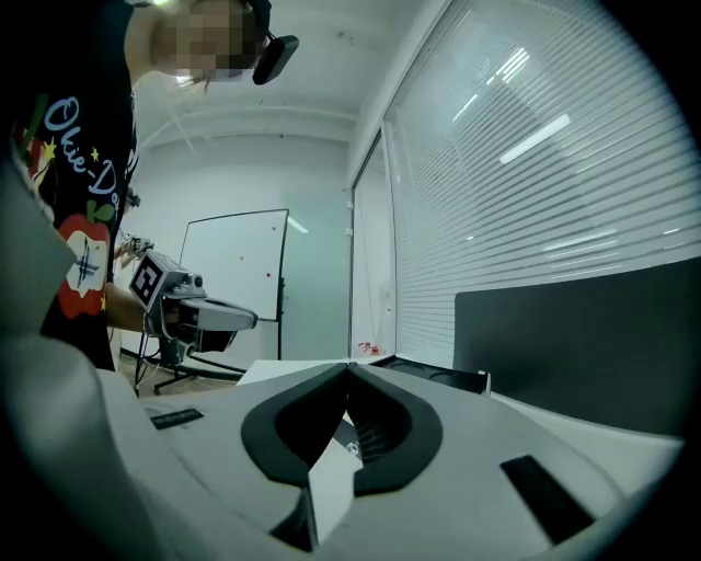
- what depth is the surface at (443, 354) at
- around 50.5 centimetres
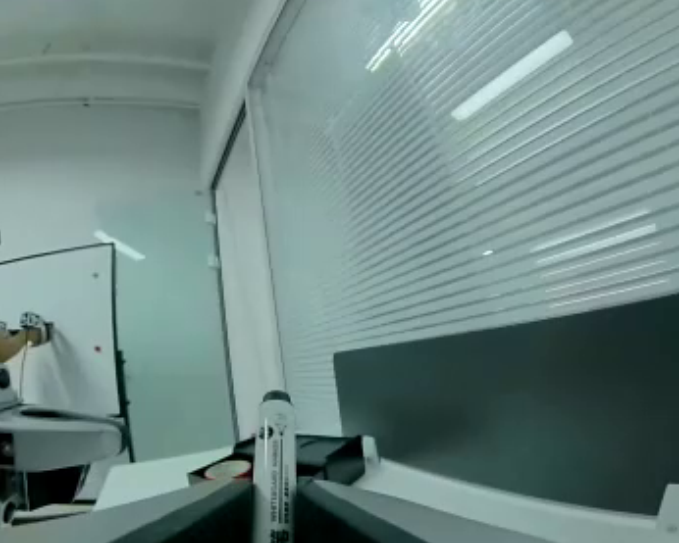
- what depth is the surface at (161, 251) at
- around 177.9 centimetres
